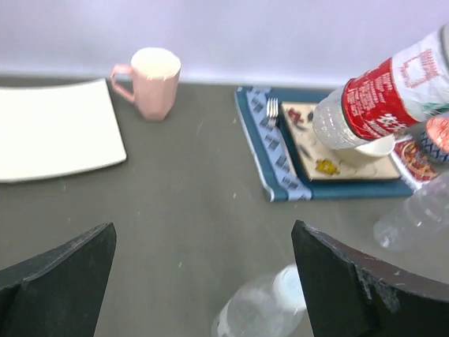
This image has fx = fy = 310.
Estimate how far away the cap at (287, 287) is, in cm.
22.7
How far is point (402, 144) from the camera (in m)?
0.69
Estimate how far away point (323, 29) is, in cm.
67.8
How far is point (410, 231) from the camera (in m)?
0.48
